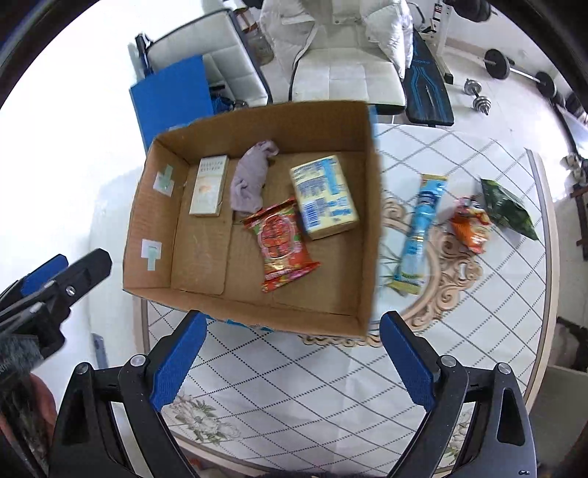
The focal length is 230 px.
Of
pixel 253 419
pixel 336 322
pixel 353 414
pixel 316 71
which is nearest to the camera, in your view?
pixel 336 322

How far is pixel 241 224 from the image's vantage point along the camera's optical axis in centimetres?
34.8

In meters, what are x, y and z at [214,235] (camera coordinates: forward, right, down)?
(0.355, -0.126, -0.022)

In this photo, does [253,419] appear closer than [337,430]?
No

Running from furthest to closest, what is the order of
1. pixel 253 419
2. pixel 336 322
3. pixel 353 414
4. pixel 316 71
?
pixel 316 71 > pixel 253 419 > pixel 353 414 > pixel 336 322

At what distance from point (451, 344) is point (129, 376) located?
368mm

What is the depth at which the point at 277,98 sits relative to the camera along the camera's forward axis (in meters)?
1.209

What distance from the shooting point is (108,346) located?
1.399 ft

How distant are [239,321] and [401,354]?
6.60 inches

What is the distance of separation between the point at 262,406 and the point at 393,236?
340mm

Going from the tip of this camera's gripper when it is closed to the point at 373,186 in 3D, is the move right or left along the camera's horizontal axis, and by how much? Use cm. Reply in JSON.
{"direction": "right", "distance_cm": 8.7}

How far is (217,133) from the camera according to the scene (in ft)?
0.957

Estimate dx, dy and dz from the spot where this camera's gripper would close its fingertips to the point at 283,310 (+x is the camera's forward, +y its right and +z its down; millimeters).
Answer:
(167, -12, 46)

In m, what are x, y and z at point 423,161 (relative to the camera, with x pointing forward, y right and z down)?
(0.293, 0.206, -0.137)

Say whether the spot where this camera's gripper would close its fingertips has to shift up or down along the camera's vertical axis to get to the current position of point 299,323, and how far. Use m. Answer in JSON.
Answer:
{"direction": "down", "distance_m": 0.042}

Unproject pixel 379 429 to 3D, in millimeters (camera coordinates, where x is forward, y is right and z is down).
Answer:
(260, 142, 293)

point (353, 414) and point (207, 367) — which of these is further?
point (207, 367)

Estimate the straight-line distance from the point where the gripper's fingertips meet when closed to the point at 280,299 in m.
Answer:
0.190

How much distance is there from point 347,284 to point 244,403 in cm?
27.0

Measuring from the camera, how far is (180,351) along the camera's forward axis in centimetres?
8.0

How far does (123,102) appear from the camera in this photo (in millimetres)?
507

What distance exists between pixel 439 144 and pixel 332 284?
0.293 meters

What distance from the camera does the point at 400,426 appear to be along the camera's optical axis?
252mm

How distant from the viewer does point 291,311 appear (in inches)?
11.56

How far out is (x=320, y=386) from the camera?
0.968 ft

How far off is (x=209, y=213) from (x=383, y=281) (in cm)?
28.3

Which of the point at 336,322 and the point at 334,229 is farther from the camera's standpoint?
the point at 334,229
